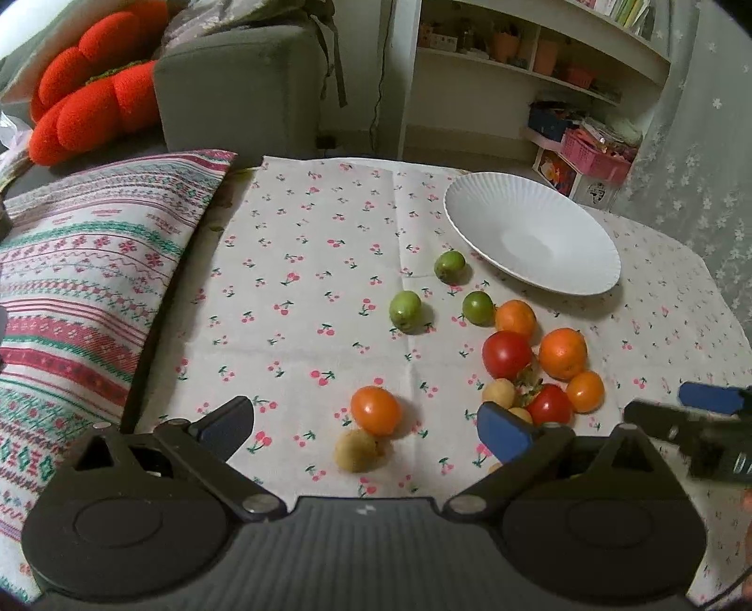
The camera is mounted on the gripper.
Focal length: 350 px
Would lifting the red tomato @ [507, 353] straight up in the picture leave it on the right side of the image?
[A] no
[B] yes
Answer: [B]
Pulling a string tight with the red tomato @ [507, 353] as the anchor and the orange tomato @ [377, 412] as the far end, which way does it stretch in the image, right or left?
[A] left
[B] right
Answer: [A]
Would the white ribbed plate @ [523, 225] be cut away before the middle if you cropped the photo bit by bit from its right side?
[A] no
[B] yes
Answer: [B]
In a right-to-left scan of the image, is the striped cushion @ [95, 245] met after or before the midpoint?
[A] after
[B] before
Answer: [A]
